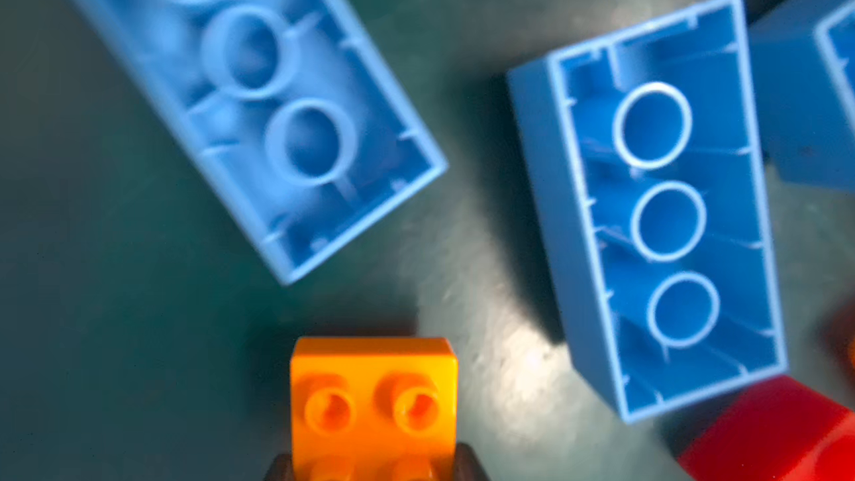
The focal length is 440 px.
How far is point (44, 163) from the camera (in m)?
0.09
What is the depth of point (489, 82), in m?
0.09
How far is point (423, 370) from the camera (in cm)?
7.9
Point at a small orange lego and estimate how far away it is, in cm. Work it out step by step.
Position in the image: (375, 389)
Opposite edges: (293, 454), (453, 454)
Apparent span = 453 - 293 = 160 px
Real span ≈ 2.9 cm
Depth = focal length · real span / apparent span = 440 · 2.9 / 160 = 8.0 cm
